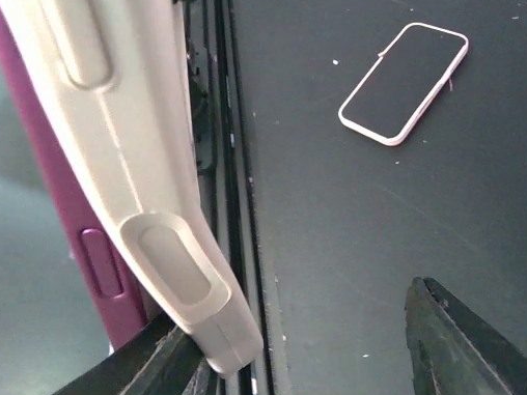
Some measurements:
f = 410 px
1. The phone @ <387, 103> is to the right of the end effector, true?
Yes
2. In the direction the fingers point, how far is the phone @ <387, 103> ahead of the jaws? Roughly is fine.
33 centimeters along the approach axis.
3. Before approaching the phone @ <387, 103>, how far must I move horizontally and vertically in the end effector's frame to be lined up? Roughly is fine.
Move 8 centimeters to the right and 6 centimeters down.
